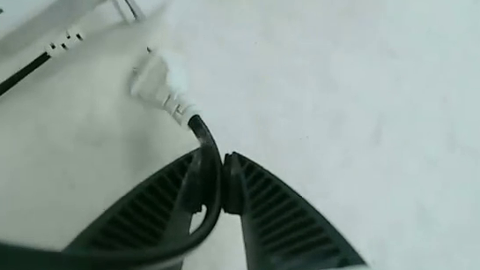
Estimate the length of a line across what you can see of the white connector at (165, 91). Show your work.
Real span ≈ 2.2 cm
Edge pixels: (156, 107), (181, 65)
Span in pixels = √((181 - 156)² + (107 - 65)²) = 49 px
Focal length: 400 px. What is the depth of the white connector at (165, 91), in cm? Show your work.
Distance from the camera = focal length · real span / span in pixels = 400 · 2.2 / 49 = 18.0 cm
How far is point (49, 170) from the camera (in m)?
0.161
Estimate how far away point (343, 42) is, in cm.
18.8
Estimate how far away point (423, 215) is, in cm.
16.2
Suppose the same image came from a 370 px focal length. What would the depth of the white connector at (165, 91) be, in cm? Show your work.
Distance from the camera = focal length · real span / span in pixels = 370 · 2.2 / 49 = 16.6 cm
